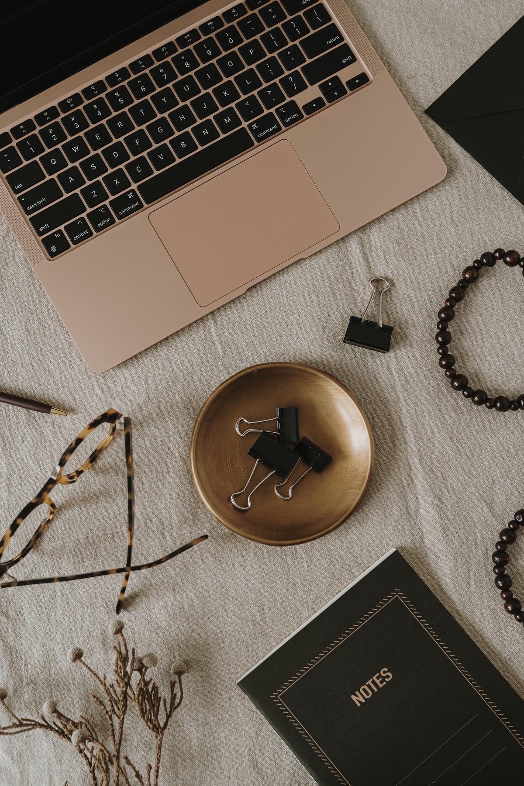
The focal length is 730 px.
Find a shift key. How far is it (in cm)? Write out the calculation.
Location: (57, 215)
Endpoints: (34, 228), (82, 201)
Apparent size = sqrt((82 - 34)^2 + (228 - 201)^2) = 55 px
True size ≈ 4.1 cm
Depth = focal length * true size / apparent size = 730 * 4.1 / 55 = 54.4 cm
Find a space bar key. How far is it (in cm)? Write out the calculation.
Location: (195, 166)
Endpoints: (140, 196), (250, 136)
Apparent size = sqrt((250 - 140)^2 + (196 - 136)^2) = 125 px
True size ≈ 9.4 cm
Depth = focal length * true size / apparent size = 730 * 9.4 / 125 = 54.9 cm
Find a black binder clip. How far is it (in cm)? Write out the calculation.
Location: (269, 460)
Endpoints: (236, 507), (282, 442)
Apparent size = sqrt((282 - 236)^2 + (507 - 442)^2) = 80 px
True size ≈ 5.8 cm
Depth = focal length * true size / apparent size = 730 * 5.8 / 80 = 52.9 cm
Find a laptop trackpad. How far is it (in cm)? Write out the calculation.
Location: (243, 223)
Endpoints: (173, 261), (314, 184)
Apparent size = sqrt((314 - 173)^2 + (261 - 184)^2) = 161 px
True size ≈ 12.1 cm
Depth = focal length * true size / apparent size = 730 * 12.1 / 161 = 54.9 cm
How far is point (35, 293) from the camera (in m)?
0.568
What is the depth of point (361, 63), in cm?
55.8
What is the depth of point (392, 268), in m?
0.571
